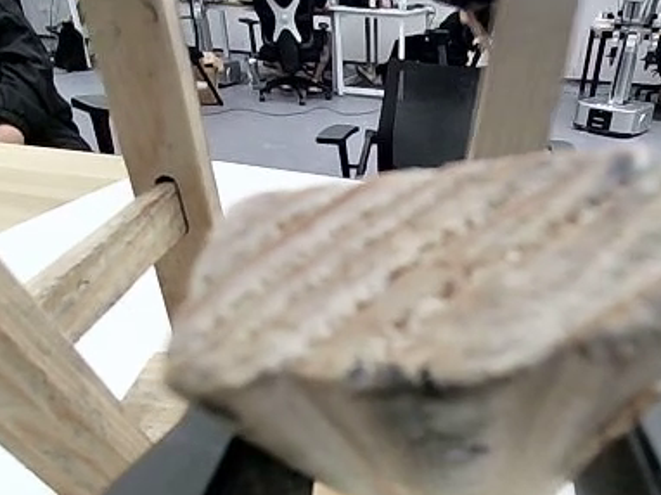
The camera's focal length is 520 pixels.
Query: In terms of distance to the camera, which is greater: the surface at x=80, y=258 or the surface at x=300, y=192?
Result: The surface at x=80, y=258.
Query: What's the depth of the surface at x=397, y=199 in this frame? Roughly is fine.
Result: 6cm.
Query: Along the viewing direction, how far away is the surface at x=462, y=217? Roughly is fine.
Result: 6cm.
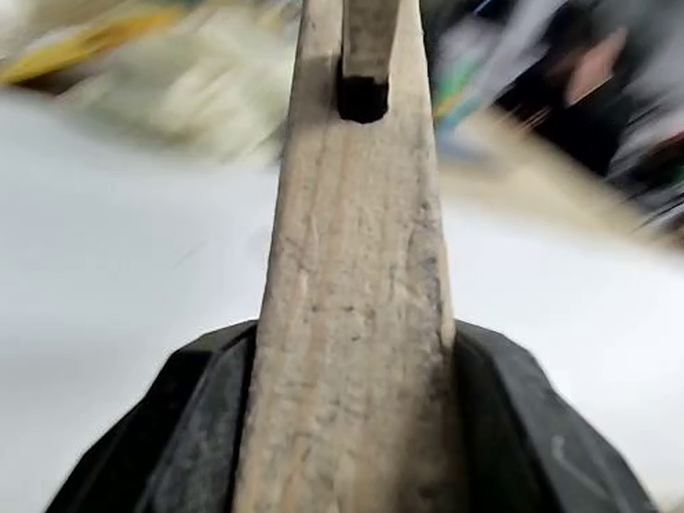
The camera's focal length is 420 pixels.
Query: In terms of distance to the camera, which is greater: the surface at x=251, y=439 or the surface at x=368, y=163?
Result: The surface at x=368, y=163.
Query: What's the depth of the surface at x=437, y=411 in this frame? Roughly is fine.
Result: 7cm.
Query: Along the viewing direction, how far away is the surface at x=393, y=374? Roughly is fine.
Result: 8cm.
